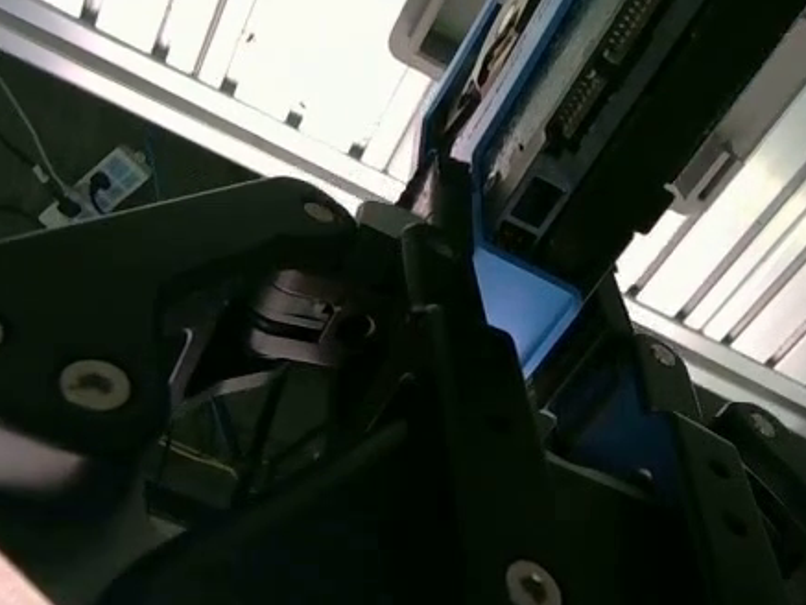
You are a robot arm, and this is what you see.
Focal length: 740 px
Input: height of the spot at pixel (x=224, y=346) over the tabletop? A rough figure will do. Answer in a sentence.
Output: Its height is 13 inches.
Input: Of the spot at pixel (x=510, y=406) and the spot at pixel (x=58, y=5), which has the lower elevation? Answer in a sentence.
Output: It's the spot at pixel (x=58, y=5).
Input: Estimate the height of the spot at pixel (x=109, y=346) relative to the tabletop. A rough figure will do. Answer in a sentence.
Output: Its height is 14 inches.
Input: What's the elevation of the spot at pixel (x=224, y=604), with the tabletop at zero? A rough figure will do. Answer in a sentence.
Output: It's 15 inches up.
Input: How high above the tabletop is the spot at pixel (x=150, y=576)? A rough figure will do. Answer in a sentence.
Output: It's 14 inches up.
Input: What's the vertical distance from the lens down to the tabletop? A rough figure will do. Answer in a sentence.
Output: It's 16 inches up.
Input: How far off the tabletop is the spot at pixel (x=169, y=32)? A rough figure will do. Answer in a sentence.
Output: Its height is 0 inches.
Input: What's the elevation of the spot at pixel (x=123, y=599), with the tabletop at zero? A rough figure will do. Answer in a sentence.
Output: It's 15 inches up.
